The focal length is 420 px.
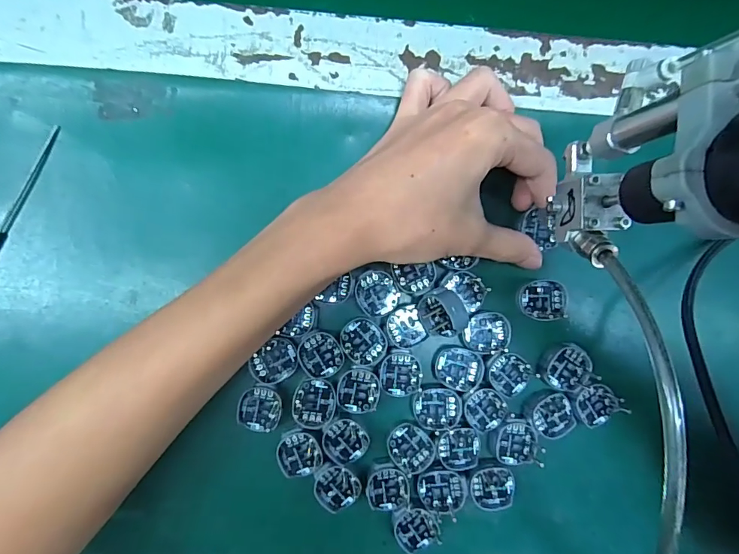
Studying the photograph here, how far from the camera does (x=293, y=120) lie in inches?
10.04

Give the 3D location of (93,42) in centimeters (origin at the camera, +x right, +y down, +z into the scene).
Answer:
(-16.3, -13.9, 25.0)

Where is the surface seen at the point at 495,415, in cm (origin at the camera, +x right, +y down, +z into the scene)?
(7.7, 8.4, 25.4)

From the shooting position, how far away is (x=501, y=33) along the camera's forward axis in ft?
0.87

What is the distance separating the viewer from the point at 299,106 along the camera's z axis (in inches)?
10.08

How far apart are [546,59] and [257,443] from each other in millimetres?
296

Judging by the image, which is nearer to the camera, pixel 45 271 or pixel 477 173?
pixel 477 173

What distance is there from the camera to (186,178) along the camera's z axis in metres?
0.25

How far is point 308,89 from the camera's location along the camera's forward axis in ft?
0.84

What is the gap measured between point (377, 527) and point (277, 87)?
10.73 inches

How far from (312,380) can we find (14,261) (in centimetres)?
18.6

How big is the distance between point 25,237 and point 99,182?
5.3cm

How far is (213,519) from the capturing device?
25.2cm

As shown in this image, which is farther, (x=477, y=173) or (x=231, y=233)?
(x=231, y=233)

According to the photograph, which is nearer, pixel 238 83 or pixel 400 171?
pixel 400 171

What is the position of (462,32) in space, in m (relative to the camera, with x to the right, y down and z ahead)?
(0.058, -0.153, 0.265)

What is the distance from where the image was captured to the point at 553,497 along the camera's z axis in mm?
264

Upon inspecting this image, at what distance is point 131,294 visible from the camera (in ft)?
0.82

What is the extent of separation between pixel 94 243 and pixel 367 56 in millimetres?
198

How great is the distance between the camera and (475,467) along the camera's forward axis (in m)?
0.25

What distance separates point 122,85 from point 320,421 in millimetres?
226
